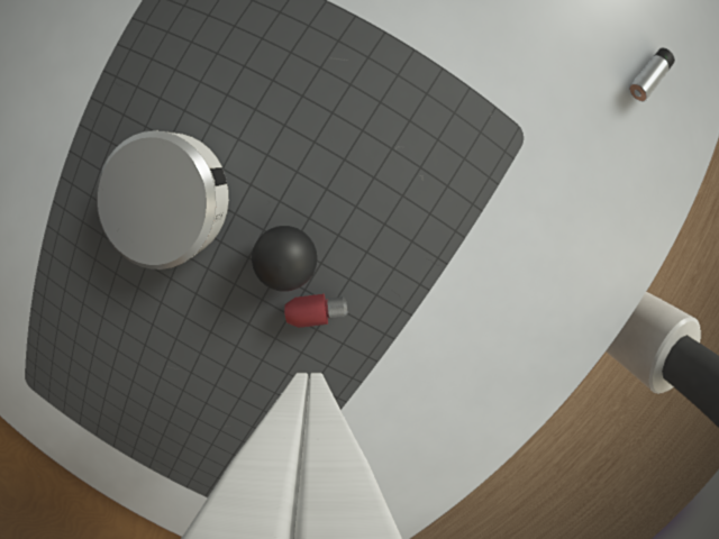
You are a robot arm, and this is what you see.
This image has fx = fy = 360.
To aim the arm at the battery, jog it 263 millimeters to the right and 188 millimeters up.
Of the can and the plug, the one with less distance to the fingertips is the plug.
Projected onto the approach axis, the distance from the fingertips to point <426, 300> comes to 99 millimeters.
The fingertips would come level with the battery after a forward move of 80 millimeters.
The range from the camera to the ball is 197 millimeters.
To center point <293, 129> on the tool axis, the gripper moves 14 millimeters to the left and 113 millimeters up.
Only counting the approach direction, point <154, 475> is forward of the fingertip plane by 102 millimeters.
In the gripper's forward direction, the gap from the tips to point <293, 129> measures 100 millimeters.
